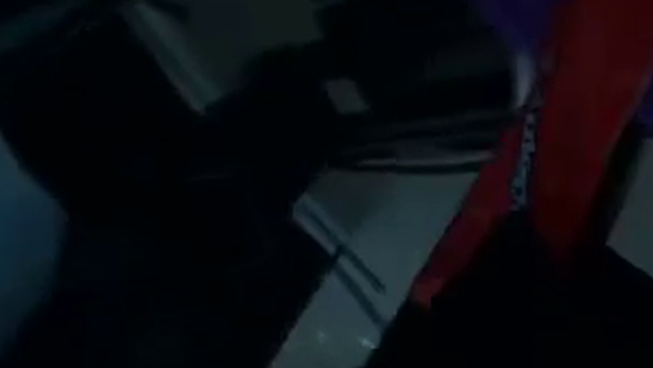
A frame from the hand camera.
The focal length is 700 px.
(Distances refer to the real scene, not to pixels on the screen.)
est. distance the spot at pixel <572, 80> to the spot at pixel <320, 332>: 2704 millimetres.
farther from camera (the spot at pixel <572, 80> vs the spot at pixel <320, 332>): The spot at pixel <320, 332>.
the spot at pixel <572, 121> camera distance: 102 millimetres.
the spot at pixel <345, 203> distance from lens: 2416 millimetres.
